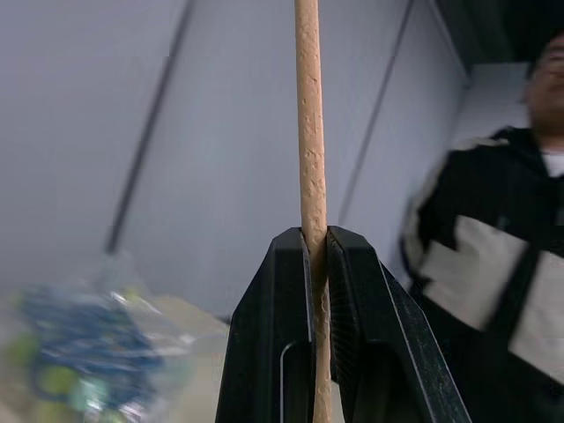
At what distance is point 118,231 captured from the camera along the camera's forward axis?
1003mm

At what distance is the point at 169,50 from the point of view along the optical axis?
3.133 feet

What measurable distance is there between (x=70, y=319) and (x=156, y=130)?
668 mm

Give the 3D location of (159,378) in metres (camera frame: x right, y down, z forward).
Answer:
(-0.155, 0.212, 0.440)

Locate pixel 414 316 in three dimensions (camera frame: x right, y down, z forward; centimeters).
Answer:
(2.5, 1.9, 6.4)

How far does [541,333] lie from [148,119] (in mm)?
1034

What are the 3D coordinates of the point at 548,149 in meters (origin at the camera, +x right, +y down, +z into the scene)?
(0.637, -0.152, 0.817)

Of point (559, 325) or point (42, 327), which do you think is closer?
point (42, 327)

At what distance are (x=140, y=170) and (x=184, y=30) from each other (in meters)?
0.42

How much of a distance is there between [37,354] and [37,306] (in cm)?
9.9

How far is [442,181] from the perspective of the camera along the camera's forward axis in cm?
89.1

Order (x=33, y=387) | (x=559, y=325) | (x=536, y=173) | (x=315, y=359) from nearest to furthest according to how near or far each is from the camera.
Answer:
1. (x=315, y=359)
2. (x=33, y=387)
3. (x=559, y=325)
4. (x=536, y=173)

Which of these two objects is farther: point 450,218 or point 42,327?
point 450,218

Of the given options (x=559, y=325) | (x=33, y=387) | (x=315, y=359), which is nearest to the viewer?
(x=315, y=359)

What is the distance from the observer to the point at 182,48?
986 mm

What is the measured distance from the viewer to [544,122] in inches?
31.97

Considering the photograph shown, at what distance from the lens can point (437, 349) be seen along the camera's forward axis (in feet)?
0.20

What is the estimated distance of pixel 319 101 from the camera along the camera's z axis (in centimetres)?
9.8

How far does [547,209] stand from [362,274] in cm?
88.1

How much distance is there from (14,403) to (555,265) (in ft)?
2.88

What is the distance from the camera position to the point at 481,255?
772 millimetres

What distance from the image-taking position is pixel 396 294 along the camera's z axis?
6.7 centimetres

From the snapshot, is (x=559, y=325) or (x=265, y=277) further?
(x=559, y=325)
